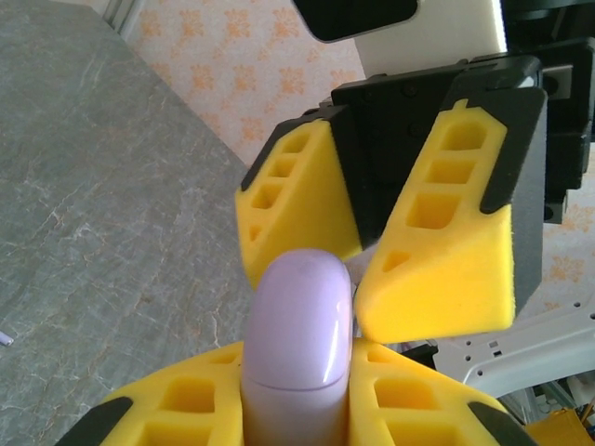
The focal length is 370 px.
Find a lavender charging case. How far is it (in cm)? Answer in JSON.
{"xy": [299, 325], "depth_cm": 6.4}
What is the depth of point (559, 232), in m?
0.618
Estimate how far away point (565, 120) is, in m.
0.118
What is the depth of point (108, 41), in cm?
63.5
